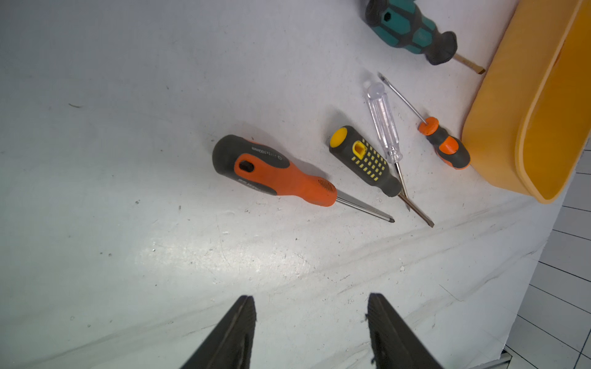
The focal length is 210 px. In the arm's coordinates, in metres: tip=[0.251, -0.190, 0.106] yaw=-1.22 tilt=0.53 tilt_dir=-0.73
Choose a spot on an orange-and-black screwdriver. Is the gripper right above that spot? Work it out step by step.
Orange-and-black screwdriver: at (245, 160)
Where the gripper would land: (255, 226)
Offset right in the picture ≈ -0.010 m
Offset up in the picture ≈ 0.056 m
Picture right, in the arm's axes = (cos(yaw), sin(yaw)) = (cos(-1.22), sin(-1.22)) = (0.344, -0.939)
Picture up, in the arm's axes = (-sin(yaw), cos(yaw)) = (0.939, 0.344)
Move = offset right · picture right + offset up · picture up = -0.010 · (0.344, -0.939) + 0.056 · (0.939, 0.344) = (0.049, 0.029) m
New position = tip + move = (0.251, -0.190) + (0.049, 0.029) = (0.300, -0.161) m
Length of the move = √(0.049² + 0.029²) = 0.057 m
Lined up (within 0.02 m)? 0.057 ≥ 0.02, so no
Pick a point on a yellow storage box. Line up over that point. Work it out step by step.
Yellow storage box: at (538, 49)
Where the gripper would land: (255, 226)
Offset right in the picture ≈ 0.279 m
Offset up in the picture ≈ 0.148 m
Picture right, in the arm's axes = (cos(yaw), sin(yaw)) = (cos(-1.22), sin(-1.22)) = (0.344, -0.939)
Picture up, in the arm's axes = (-sin(yaw), cos(yaw)) = (0.939, 0.344)
Move = offset right · picture right + offset up · picture up = 0.279 · (0.344, -0.939) + 0.148 · (0.939, 0.344) = (0.235, -0.211) m
New position = tip + move = (0.251, -0.190) + (0.235, -0.211) = (0.486, -0.401) m
Length of the move = √(0.235² + (-0.211)²) = 0.316 m
Lined up before the move (within 0.02 m)? 0.316 ≥ 0.02, so no
